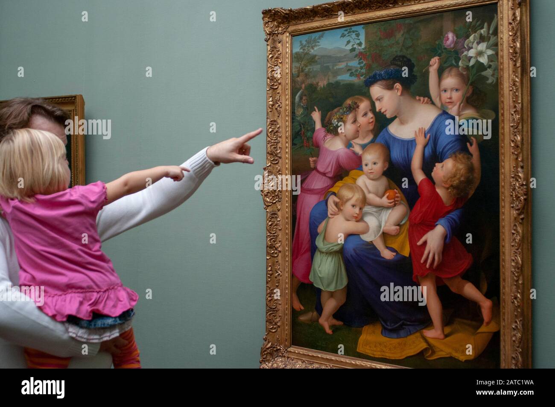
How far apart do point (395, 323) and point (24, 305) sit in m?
1.79

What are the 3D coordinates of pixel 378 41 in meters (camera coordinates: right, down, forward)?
(0.54, -0.88, 2.63)

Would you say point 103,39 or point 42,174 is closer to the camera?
point 42,174

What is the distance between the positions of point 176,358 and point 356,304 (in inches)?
54.3

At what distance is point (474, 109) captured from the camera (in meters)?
2.39

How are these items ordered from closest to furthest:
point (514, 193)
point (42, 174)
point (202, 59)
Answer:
point (42, 174)
point (514, 193)
point (202, 59)

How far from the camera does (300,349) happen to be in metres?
2.83

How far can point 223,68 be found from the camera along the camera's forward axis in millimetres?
3154

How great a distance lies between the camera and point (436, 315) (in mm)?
2471

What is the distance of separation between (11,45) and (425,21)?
10.8 ft

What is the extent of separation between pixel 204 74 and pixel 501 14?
1791mm

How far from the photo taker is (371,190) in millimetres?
2650

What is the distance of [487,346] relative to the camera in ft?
7.75

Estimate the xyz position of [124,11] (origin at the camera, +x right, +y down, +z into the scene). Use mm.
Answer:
(-1105, -1383, 3510)

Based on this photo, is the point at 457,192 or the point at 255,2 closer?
the point at 457,192

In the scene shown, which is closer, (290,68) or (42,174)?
(42,174)

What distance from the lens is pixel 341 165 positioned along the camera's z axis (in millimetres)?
2730

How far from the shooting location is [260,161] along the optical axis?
304 cm

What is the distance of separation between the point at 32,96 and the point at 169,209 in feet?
8.73

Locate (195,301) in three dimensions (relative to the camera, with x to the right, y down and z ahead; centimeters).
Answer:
(-55, 66, 325)

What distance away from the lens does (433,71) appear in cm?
248

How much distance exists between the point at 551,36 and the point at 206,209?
215 cm

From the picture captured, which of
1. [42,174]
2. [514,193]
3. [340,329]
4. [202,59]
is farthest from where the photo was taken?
[202,59]
